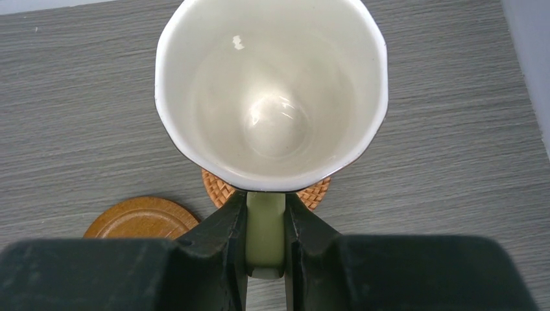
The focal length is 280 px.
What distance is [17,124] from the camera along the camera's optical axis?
24.7 centimetres

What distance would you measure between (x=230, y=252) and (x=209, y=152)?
39mm

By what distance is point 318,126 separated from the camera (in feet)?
0.412

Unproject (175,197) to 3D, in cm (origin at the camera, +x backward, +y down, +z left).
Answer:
(-23.4, 3.2, 8.0)

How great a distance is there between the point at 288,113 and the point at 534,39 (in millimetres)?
270

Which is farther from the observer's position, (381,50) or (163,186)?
(163,186)

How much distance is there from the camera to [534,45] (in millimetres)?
251

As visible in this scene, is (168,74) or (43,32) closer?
(168,74)

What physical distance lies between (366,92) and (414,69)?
0.188m

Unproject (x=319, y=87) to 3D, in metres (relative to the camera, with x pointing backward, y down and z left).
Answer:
(-0.122, -0.031, -0.021)

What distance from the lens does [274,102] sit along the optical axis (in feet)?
0.443

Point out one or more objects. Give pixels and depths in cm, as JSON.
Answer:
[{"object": "woven coaster", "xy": [316, 193], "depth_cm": 22.5}, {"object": "pale yellow cup", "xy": [272, 97], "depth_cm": 13.5}]

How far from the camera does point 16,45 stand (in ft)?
0.855

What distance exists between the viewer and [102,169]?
0.784 feet

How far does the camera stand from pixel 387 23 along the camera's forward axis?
261 millimetres

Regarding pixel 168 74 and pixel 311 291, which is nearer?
pixel 311 291

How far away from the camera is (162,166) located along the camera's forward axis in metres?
0.239

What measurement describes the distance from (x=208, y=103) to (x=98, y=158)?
0.576ft
